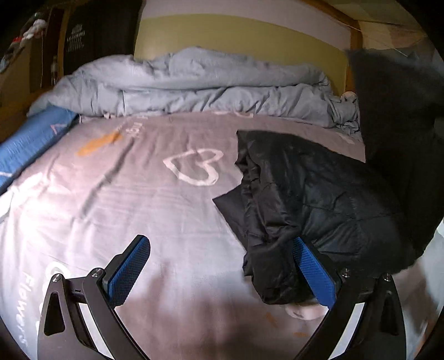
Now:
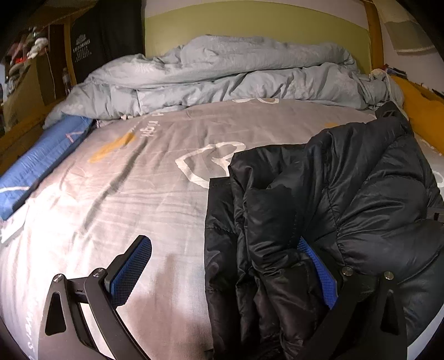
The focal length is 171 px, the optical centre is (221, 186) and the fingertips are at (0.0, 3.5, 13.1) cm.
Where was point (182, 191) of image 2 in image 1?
[173, 185]
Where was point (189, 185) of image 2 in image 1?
[178, 181]
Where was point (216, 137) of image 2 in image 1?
[197, 143]
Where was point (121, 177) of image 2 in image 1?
[114, 171]
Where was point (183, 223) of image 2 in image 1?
[177, 211]
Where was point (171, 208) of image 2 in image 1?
[165, 198]
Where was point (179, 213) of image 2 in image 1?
[173, 203]
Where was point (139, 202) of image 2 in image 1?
[135, 192]
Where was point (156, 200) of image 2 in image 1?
[150, 191]
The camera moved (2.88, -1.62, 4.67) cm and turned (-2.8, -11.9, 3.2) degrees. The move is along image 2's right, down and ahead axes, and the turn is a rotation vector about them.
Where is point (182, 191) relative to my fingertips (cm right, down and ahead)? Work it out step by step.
In image 1: (173, 185)
Lens distortion: small
With the camera's turn undone = (173, 185) rotated by (2.8, 11.9, -3.2) degrees = (209, 178)
Disparity in x = 209 - 182 = 27 px
Pixels from centre = 209 - 221 = -12 px
Depth = (focal length * move right - pixels from centre * move ahead) / disparity = (171 * 2.88 - (-12) * 4.67) / 27 = (492.48 - (-56.04)) / 27 = 548.52 / 27 = 20.3 cm
Right of the camera = (x - centre x) * depth / focal length = (182 - 221) * 20.3 / 171 = -4.6 cm
Down from the camera = (y - centre y) * depth / focal length = (191 - 186) * 20.3 / 171 = 0.6 cm
Offset = (right, down, depth) - fingertips = (-4.6, 0.6, 20.3) - (0.0, 3.5, 13.1) = (-4.6, -2.9, 7.2) cm
Between the fingers? no
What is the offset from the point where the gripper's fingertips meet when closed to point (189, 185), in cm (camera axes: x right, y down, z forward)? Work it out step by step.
In image 1: (178, 181)
Lens distortion: small
With the camera's turn undone = (178, 181) rotated by (2.8, 11.9, -3.2) degrees = (214, 174)
Disparity in x = 214 - 189 = 25 px
Pixels from centre = 214 - 221 = -7 px
Depth = (focal length * move right - pixels from centre * move ahead) / disparity = (171 * 2.88 - (-7) * 4.67) / 25 = (492.48 - (-32.69)) / 25 = 525.17 / 25 = 21.0 cm
Right of the camera = (x - centre x) * depth / focal length = (189 - 221) * 21.0 / 171 = -3.9 cm
Down from the camera = (y - centre y) * depth / focal length = (185 - 186) * 21.0 / 171 = -0.1 cm
Offset = (right, down, depth) - fingertips = (-3.9, -0.1, 21.0) - (0.0, 3.5, 13.1) = (-3.9, -3.6, 7.9) cm
Between the fingers? no
